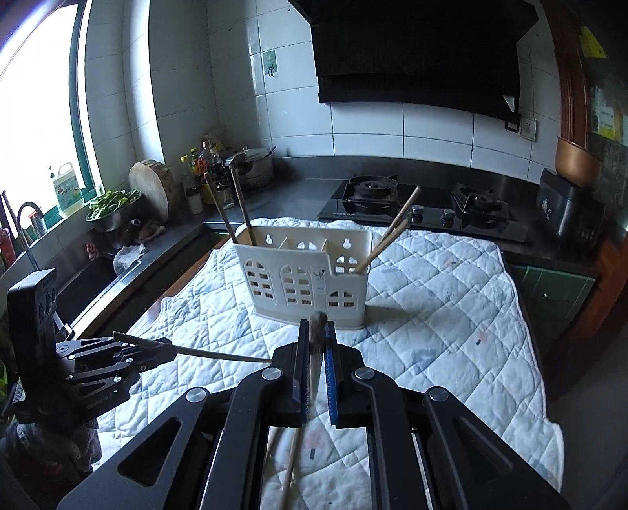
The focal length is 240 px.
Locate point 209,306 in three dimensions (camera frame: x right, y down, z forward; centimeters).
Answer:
(-20.2, 7.7, 44.0)

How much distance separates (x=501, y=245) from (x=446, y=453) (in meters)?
0.750

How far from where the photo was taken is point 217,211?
0.926 metres

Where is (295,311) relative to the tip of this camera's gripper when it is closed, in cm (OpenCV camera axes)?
(-2.9, 3.3, 24.3)

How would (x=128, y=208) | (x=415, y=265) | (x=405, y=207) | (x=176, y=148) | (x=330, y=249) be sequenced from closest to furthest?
(x=405, y=207)
(x=330, y=249)
(x=415, y=265)
(x=128, y=208)
(x=176, y=148)

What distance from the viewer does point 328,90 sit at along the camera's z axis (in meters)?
0.835

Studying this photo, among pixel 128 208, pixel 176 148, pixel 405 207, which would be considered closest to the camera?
pixel 405 207

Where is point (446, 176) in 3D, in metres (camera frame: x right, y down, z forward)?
(0.603, -0.410, 0.916)

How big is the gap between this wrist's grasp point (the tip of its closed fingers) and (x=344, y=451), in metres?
0.200

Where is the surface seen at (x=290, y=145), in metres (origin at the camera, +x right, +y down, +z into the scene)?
(-0.113, -0.614, 1.112)

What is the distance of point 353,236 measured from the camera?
0.340m

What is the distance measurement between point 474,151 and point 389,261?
81.5cm

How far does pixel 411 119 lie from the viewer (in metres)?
0.849

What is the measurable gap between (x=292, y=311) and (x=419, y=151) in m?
0.957

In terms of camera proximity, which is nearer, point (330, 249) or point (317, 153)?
point (330, 249)

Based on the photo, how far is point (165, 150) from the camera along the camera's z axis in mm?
853

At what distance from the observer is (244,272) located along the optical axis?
0.360 meters

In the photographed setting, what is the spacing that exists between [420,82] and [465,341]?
37.54 inches

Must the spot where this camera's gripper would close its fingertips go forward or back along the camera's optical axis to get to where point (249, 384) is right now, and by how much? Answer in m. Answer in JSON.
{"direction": "back", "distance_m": 0.056}

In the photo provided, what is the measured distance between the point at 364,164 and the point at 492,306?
0.874 metres

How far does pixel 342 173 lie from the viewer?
3.583 ft

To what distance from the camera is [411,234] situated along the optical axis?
0.595 meters

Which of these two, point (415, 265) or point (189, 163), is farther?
point (189, 163)

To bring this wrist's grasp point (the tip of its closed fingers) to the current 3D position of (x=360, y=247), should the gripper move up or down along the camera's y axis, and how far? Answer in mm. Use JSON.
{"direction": "up", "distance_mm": 65}

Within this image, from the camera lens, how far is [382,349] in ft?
1.088

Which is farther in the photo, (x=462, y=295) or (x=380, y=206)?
(x=380, y=206)

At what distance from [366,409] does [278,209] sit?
0.846 m
